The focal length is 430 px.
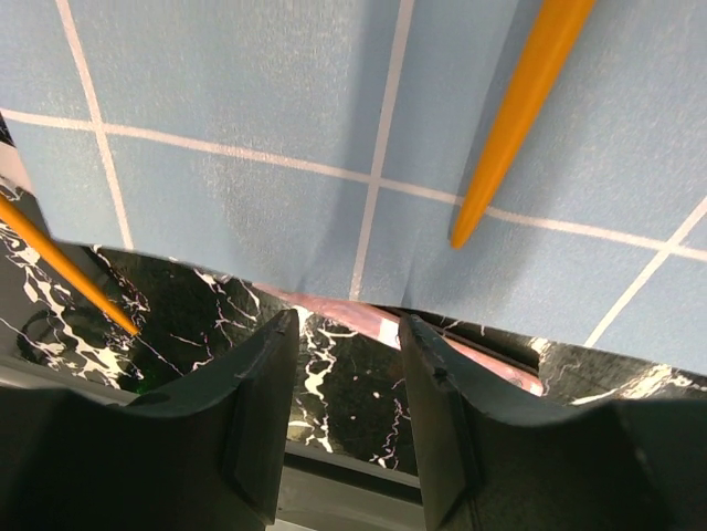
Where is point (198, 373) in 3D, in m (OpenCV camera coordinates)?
(-0.034, 0.022, 0.092)

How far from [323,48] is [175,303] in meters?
0.133

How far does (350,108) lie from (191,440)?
85 mm

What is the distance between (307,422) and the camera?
0.243 meters

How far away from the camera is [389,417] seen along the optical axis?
218mm

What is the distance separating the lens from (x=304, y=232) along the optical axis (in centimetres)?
14.2

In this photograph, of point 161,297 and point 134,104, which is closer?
point 134,104

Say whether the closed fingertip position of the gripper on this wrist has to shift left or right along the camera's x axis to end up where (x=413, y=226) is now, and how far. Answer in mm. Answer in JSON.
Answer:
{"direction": "right", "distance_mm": 20}

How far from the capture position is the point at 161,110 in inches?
4.76

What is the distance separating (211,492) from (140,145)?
0.107m

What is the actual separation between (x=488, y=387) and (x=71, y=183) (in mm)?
148

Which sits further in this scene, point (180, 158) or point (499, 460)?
point (180, 158)

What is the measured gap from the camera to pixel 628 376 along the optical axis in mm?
157

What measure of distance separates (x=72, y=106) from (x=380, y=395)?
16.5 centimetres

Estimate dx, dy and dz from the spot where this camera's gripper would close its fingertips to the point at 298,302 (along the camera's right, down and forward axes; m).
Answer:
(-0.020, -0.007, 0.016)

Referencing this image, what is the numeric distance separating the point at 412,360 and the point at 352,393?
8.4cm

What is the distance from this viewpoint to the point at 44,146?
13.8 cm

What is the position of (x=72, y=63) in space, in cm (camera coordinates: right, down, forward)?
(-7.7, -5.6, 11.6)

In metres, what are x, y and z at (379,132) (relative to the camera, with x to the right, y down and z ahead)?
(0.006, -0.035, 0.111)

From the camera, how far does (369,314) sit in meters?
0.160

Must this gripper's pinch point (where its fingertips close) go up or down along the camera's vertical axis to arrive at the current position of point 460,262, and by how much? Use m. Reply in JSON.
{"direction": "up", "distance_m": 0.021}

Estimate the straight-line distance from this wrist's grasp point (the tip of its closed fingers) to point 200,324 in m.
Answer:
0.084

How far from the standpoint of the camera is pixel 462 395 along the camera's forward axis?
0.081 m

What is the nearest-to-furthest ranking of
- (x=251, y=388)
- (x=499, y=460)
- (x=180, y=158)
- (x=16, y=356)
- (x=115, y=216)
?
(x=499, y=460) → (x=251, y=388) → (x=180, y=158) → (x=115, y=216) → (x=16, y=356)

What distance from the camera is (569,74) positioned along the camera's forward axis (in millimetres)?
92

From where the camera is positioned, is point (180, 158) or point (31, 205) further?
point (31, 205)

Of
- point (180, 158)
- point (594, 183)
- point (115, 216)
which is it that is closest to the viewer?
point (594, 183)
